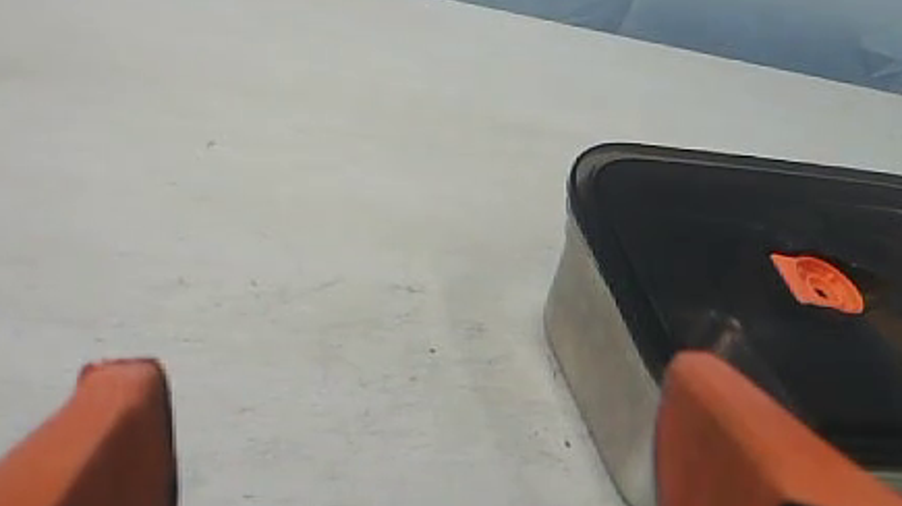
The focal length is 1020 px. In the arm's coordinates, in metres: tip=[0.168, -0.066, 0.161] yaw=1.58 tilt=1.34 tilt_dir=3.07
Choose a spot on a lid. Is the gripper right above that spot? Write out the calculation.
Lid: pixel (867, 293)
Going straight down, the gripper lands: below the image
Offset right in the image ≈ 0.234 m
Offset up in the image ≈ 0.232 m
Image right, in the arm's axes = (cos(yaw), sin(yaw)) = (cos(1.58), sin(1.58)) = (-0.009, 1.000)
Image up, in the arm's axes = (-sin(yaw), cos(yaw)) = (-1.000, -0.009)
Move = offset right × image right + offset up × image up = 0.234 × (-0.009, 1.000) + 0.232 × (-1.000, -0.009) = (-0.234, 0.232) m
Goal = tip + move = (0.168, -0.066) + (-0.234, 0.232) = (-0.066, 0.166) m
Distance to move = √((-0.234)² + 0.232²) = 0.330 m
Lined up (within 0.02 m)? 0.330 ≥ 0.02, so no
